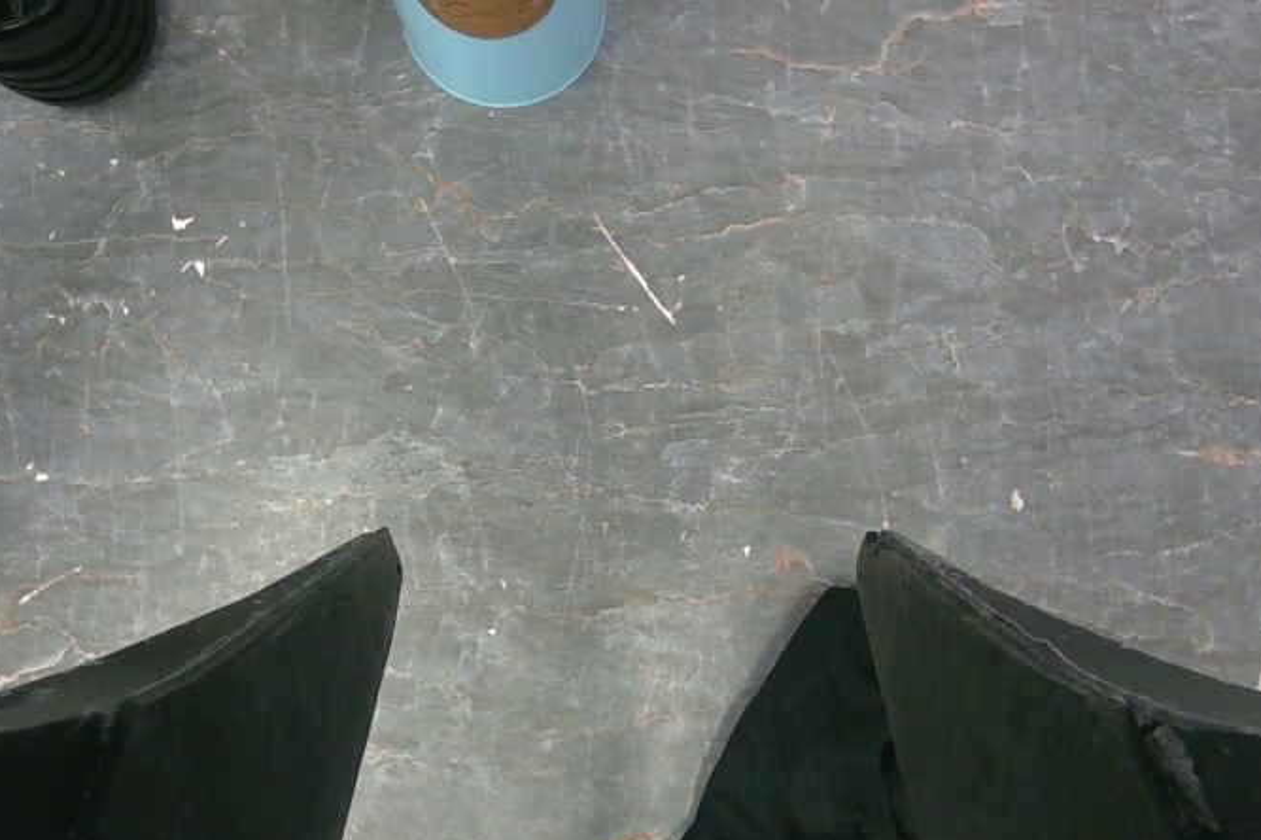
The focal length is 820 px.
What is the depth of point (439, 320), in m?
0.416
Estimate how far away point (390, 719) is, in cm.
40.3
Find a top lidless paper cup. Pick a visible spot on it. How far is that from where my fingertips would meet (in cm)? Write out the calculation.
Where the fingertips would meet: pixel (626, 549), depth ≈ 15.0 cm
Top lidless paper cup: pixel (501, 52), depth ≈ 37.3 cm
Forward = object depth − fingertip depth = 37.3 − 15.0 = 22.3 cm
Right of the fingertips ≈ -5.9 cm
Down from the fingertips ≈ -20.2 cm
Total distance = √(forward² + right² + down²) = √(22.3² + (-5.9)² + (-20.2)²) = 30.7 cm
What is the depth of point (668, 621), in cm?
41.2
